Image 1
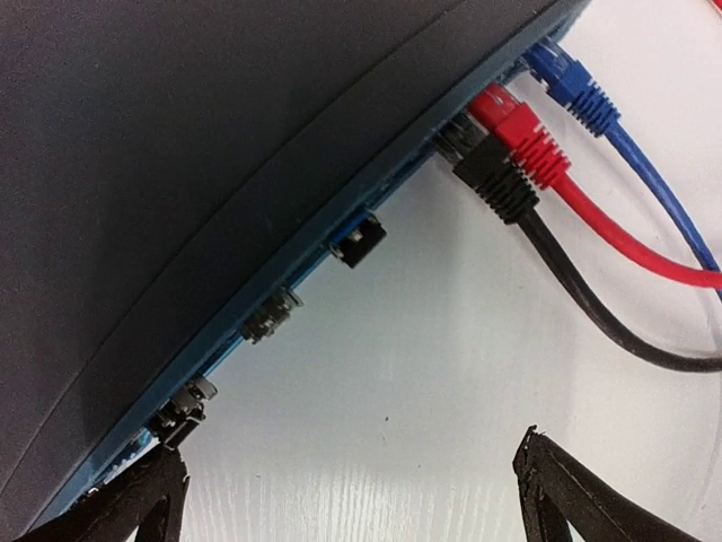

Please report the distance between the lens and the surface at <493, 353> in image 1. 119 millimeters
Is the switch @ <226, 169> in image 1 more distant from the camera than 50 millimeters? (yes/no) yes
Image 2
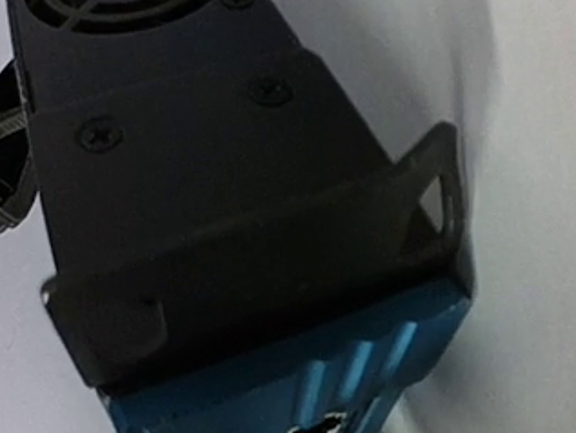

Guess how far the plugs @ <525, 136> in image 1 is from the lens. 89 millimeters
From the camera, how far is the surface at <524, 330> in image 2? 63 millimeters
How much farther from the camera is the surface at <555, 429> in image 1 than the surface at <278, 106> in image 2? 32 millimeters
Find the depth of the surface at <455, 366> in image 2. 80 millimeters
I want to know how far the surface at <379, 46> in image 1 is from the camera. 81 millimeters
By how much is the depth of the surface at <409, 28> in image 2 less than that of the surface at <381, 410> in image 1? 52 millimeters
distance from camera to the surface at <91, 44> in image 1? 85 millimeters
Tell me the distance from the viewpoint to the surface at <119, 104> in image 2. 83 millimeters
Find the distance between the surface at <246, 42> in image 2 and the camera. 94 millimeters
